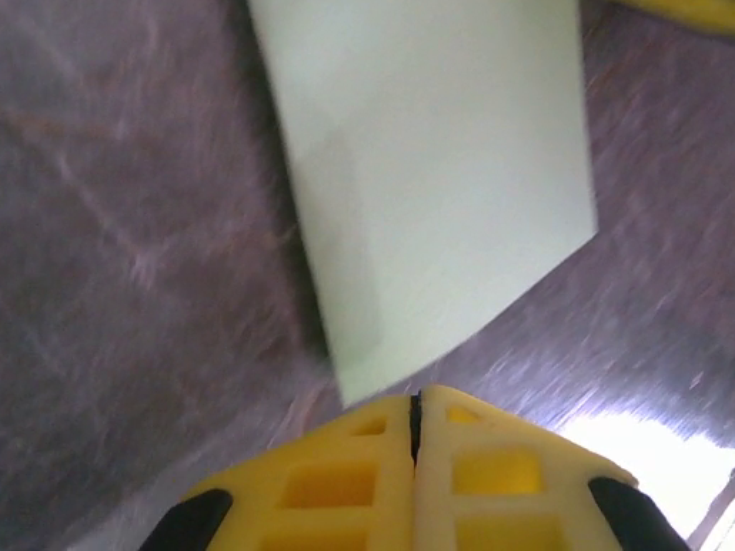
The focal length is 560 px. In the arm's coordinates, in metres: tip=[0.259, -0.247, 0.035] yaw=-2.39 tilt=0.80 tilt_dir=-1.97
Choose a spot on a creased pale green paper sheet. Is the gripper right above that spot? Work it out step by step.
Creased pale green paper sheet: at (418, 37)
Going straight down, the gripper lands at: (341, 370)
Gap right in the picture ≈ 0.022 m
Gap up in the picture ≈ 0.066 m
Picture right, in the arm's axes = (cos(yaw), sin(yaw)) = (cos(-2.39), sin(-2.39)) = (-0.731, -0.683)
Picture up, in the arm's axes = (-sin(yaw), cos(yaw)) = (0.683, -0.731)
Move = gap right × picture right + gap up × picture up = 0.022 × (-0.731, -0.683) + 0.066 × (0.683, -0.731) = (0.029, -0.063) m
Target = tip + move = (0.259, -0.247) + (0.029, -0.063) = (0.288, -0.310) m
Distance to move = √(0.029² + (-0.063)²) = 0.069 m
Lined up (within 0.02 m)? 0.069 ≥ 0.02, so no
